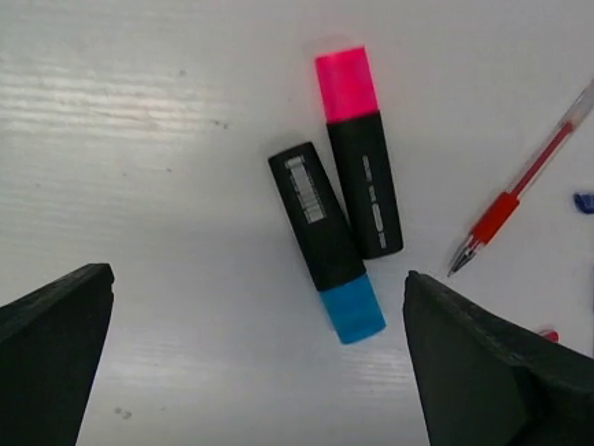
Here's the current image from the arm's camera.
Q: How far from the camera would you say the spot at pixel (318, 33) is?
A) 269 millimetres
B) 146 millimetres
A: A
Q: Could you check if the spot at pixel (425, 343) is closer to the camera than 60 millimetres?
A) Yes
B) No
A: B
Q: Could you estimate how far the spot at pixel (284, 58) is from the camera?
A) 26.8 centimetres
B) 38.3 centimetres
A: A
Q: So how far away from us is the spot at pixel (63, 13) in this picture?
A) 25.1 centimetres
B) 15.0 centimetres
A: A
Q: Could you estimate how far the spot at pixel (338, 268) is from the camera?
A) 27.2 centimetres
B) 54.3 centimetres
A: A
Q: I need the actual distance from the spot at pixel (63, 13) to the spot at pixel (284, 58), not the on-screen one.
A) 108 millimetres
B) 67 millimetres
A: A
